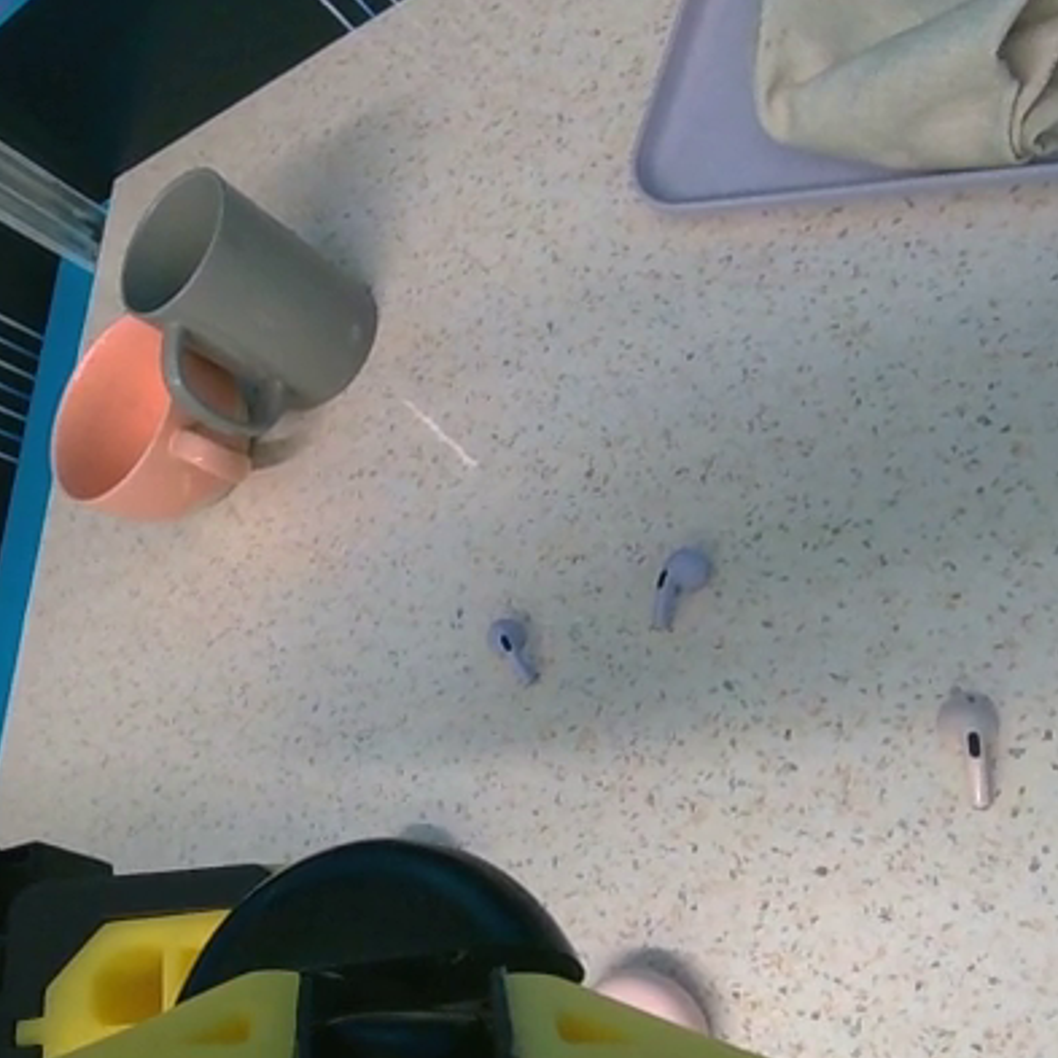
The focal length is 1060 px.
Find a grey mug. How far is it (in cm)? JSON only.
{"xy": [232, 286], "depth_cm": 50.6}
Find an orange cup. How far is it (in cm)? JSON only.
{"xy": [154, 453], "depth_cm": 55.2}
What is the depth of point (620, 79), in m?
0.506
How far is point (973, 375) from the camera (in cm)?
36.0
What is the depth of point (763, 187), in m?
0.432
